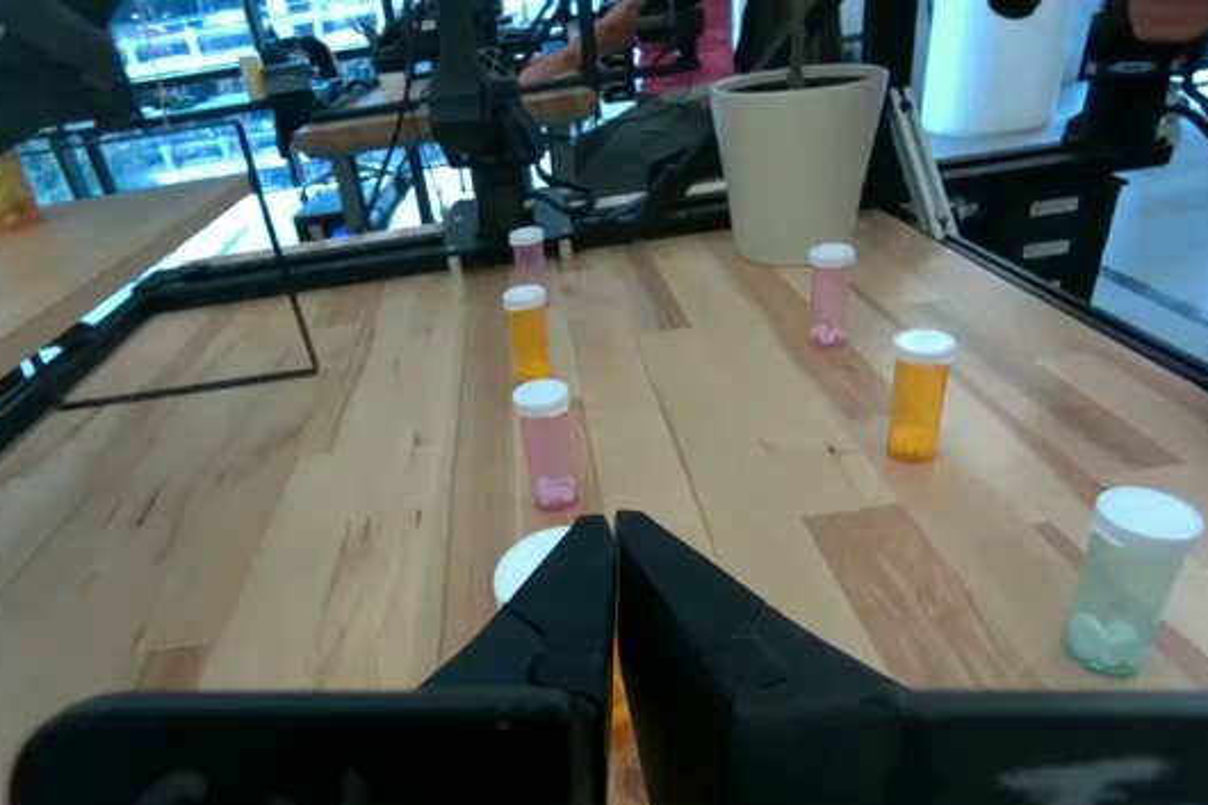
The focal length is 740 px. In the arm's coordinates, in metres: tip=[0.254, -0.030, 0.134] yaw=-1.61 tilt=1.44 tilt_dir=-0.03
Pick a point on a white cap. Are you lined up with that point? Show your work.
White cap: pixel (1147, 521)
Where the gripper would land if lowered vertically: below the image
Error right in the image ≈ 0.166 m
Error up in the image ≈ 0.094 m
Image right, in the arm's axes = (cos(yaw), sin(yaw)) = (cos(-1.61), sin(-1.61)) = (-0.039, -0.999)
Image up, in the arm's axes = (-sin(yaw), cos(yaw)) = (0.999, -0.039)
Move = error right · image right + error up · image up = 0.166 · (-0.039, -0.999) + 0.094 · (0.999, -0.039) = (0.087, -0.170) m
Target = tip + move = (0.254, -0.030) + (0.087, -0.170) = (0.341, -0.200) m
Length of the move = √(0.087² + (-0.170)²) = 0.191 m
Lined up (within 0.02 m)? 0.191 ≥ 0.02, so no
